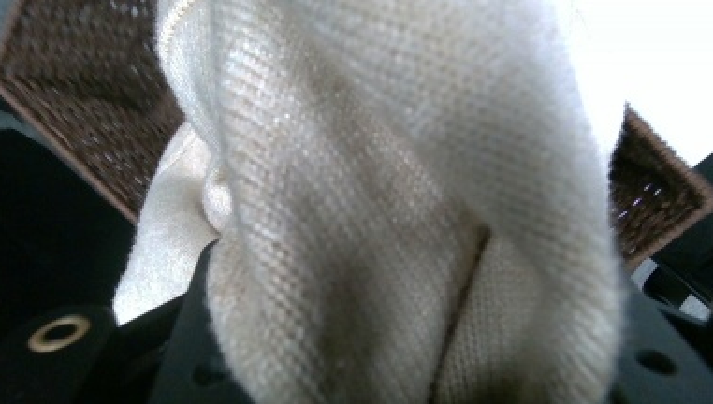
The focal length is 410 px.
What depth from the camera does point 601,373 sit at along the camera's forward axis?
0.05 m

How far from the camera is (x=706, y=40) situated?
0.950ft

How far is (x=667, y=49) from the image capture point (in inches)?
11.66

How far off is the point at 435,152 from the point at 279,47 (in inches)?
1.14

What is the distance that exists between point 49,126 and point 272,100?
0.985 ft

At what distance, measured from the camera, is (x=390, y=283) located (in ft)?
0.21

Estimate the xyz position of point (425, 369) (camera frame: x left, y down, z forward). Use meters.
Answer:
(-0.011, 0.027, 0.065)

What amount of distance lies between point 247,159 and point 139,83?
366 millimetres

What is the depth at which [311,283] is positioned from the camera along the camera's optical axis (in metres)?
0.06

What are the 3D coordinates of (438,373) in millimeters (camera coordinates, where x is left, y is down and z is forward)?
(-14, 29, 67)

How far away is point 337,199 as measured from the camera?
0.06 meters

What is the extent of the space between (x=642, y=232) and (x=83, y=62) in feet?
1.38

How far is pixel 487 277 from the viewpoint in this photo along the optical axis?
6.6 cm

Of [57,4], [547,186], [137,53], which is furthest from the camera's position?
[137,53]

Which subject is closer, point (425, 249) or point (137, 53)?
point (425, 249)

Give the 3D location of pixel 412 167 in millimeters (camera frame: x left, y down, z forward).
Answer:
(-9, -6, 65)

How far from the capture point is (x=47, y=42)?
0.965ft

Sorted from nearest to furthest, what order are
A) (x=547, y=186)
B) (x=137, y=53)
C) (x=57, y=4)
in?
1. (x=547, y=186)
2. (x=57, y=4)
3. (x=137, y=53)

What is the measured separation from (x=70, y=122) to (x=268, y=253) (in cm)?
31.5

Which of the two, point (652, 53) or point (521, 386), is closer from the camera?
point (521, 386)

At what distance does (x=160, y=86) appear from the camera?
373 mm

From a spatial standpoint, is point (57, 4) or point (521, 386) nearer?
point (521, 386)

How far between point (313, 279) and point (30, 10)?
0.32 meters
